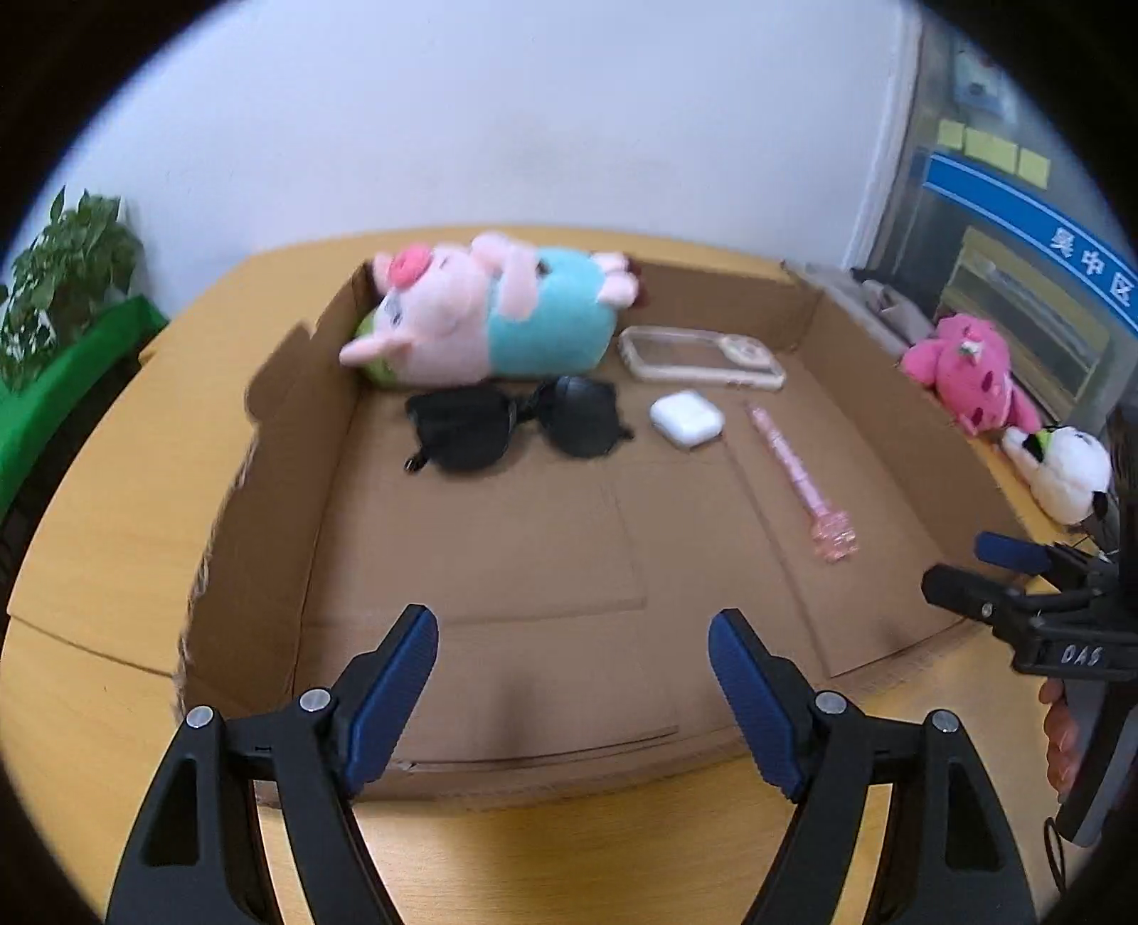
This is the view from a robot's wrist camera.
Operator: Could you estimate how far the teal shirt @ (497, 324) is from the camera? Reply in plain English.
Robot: The depth of the teal shirt @ (497, 324) is 0.249 meters.
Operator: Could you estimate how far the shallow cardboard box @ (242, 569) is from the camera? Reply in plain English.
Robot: The depth of the shallow cardboard box @ (242, 569) is 0.134 meters.
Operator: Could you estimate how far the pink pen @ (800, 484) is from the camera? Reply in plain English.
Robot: The depth of the pink pen @ (800, 484) is 0.269 meters.
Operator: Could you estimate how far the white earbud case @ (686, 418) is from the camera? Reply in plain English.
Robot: The depth of the white earbud case @ (686, 418) is 0.277 meters.
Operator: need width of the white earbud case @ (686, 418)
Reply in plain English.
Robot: For the white earbud case @ (686, 418), the width is 0.045 meters.
